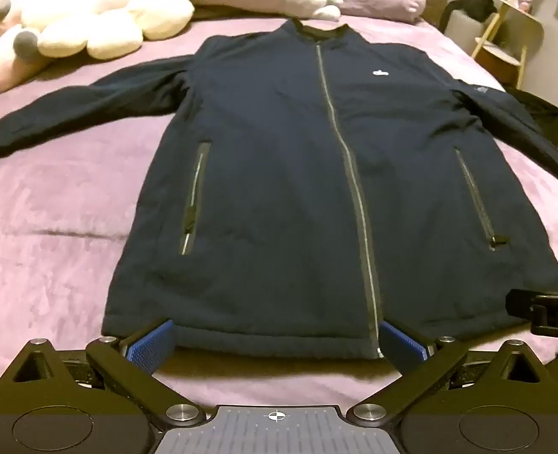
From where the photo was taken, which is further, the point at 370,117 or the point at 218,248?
the point at 370,117

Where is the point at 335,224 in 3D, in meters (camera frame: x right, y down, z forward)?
(0.057, -0.003, 0.323)

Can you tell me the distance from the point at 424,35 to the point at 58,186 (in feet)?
3.416

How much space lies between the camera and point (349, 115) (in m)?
0.439

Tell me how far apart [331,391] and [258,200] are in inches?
7.89

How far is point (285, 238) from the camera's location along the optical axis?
1.010 ft

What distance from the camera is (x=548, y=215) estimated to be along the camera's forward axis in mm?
374

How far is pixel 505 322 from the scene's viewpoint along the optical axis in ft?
0.900

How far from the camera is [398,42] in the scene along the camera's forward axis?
0.719 m

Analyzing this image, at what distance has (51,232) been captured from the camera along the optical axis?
1.018 ft

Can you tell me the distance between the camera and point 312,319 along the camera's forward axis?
26.7cm

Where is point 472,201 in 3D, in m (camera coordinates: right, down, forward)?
(0.251, -0.036, 0.357)

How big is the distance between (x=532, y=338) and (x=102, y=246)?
50.6 centimetres

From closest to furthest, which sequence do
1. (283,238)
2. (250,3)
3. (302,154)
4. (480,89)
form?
1. (283,238)
2. (302,154)
3. (480,89)
4. (250,3)

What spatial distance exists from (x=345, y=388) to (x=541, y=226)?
1.199ft

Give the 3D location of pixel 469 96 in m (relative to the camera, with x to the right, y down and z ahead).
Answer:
(0.351, -0.245, 0.476)

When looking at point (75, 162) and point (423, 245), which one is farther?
point (75, 162)

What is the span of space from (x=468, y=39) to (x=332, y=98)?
2.239 m

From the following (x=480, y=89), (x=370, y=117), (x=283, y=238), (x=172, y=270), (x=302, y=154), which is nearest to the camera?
(x=172, y=270)

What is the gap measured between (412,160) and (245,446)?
399mm

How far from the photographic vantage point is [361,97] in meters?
0.472

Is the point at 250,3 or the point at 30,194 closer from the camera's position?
the point at 30,194

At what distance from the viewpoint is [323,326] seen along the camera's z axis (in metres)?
0.265
